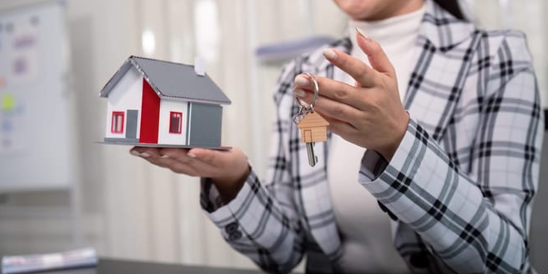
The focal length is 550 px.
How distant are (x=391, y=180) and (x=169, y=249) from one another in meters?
1.52

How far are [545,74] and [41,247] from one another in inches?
86.7

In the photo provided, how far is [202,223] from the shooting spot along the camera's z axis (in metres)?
1.95

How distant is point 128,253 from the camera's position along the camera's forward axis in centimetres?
217

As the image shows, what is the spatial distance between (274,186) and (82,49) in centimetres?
157

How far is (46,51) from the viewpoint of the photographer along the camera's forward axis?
2228 millimetres

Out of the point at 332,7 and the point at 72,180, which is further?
the point at 72,180

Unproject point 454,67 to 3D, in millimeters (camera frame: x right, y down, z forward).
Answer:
(308, -119, 928)

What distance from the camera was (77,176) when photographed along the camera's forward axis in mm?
2295

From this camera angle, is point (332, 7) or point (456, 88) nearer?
point (456, 88)

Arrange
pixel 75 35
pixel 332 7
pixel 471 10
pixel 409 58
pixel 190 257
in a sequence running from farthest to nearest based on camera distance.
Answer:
pixel 75 35
pixel 190 257
pixel 332 7
pixel 471 10
pixel 409 58

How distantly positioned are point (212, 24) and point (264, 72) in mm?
275

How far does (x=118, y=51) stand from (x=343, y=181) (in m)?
1.50

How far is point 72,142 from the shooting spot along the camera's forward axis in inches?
88.3

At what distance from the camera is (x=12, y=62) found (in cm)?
234

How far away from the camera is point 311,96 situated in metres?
0.54

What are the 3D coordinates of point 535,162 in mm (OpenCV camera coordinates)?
(405, 40, 843)

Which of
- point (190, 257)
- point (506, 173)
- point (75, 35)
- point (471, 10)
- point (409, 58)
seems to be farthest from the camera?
point (75, 35)

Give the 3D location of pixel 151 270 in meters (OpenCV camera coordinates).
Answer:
(-0.23, 0.24, 1.01)

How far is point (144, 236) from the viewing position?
211 centimetres

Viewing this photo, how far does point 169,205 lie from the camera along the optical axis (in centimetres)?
201

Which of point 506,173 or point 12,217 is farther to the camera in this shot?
point 12,217

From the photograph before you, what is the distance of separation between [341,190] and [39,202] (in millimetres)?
1960
